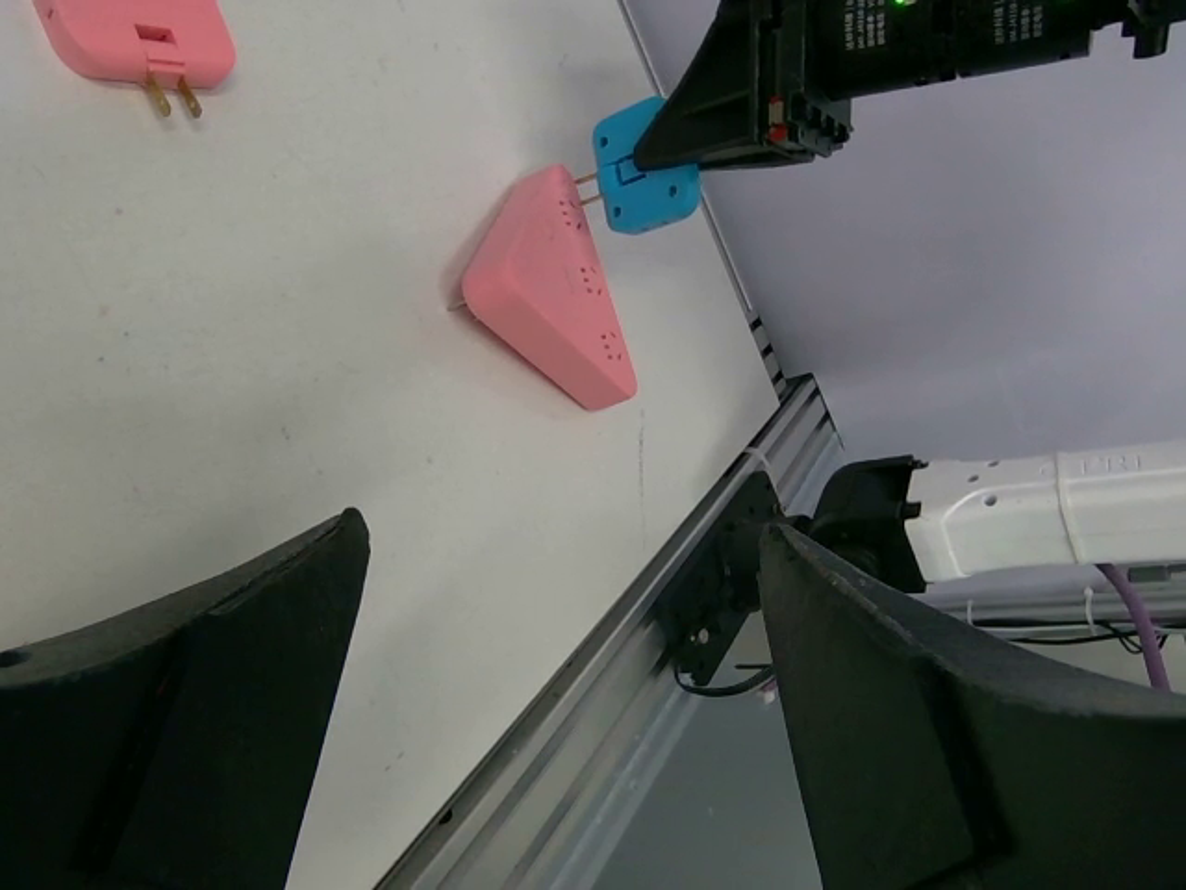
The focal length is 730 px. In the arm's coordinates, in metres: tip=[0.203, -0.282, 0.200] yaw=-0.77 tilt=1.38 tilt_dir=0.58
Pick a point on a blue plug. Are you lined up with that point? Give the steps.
Blue plug: pixel (643, 203)
Going straight down, the gripper lands at: (187, 622)
Gap right in the image ≈ 0.149 m
Gap up in the image ≈ 0.238 m
Image right, in the arm's axes = (cos(yaw), sin(yaw)) = (cos(-0.77), sin(-0.77)) = (0.718, -0.696)
Image up, in the arm's axes = (-sin(yaw), cos(yaw)) = (0.696, 0.718)
Move = gap right × image right + gap up × image up = 0.149 × (0.718, -0.696) + 0.238 × (0.696, 0.718) = (0.273, 0.067) m
Target = tip + move = (0.203, -0.282) + (0.273, 0.067) = (0.476, -0.215) m
Distance to move = √(0.273² + 0.067²) = 0.281 m
Lined up (within 0.02 m)? 0.281 ≥ 0.02, so no
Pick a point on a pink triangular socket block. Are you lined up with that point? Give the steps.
Pink triangular socket block: pixel (532, 286)
Going straight down, the gripper lands at: (187, 622)
Gap right in the image ≈ 0.112 m
Gap up in the image ≈ 0.184 m
Image right, in the arm's axes = (cos(yaw), sin(yaw)) = (cos(-0.77), sin(-0.77)) = (0.718, -0.696)
Image up, in the arm's axes = (-sin(yaw), cos(yaw)) = (0.696, 0.718)
Move = gap right × image right + gap up × image up = 0.112 × (0.718, -0.696) + 0.184 × (0.696, 0.718) = (0.208, 0.054) m
Target = tip + move = (0.203, -0.282) + (0.208, 0.054) = (0.411, -0.228) m
Distance to move = √(0.208² + 0.054²) = 0.215 m
Lined up (within 0.02 m)? 0.215 ≥ 0.02, so no
